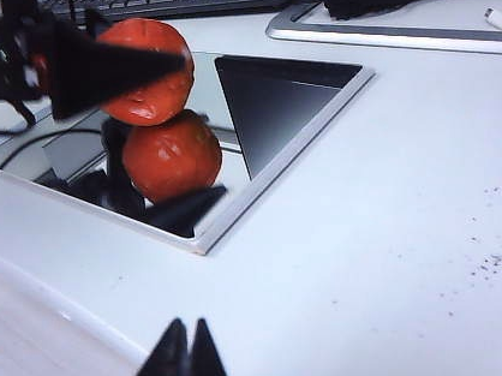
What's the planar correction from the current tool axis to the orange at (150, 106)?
left 5.6cm / down 10.0cm
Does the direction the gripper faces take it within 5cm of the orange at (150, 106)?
no
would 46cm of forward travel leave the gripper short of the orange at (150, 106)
no
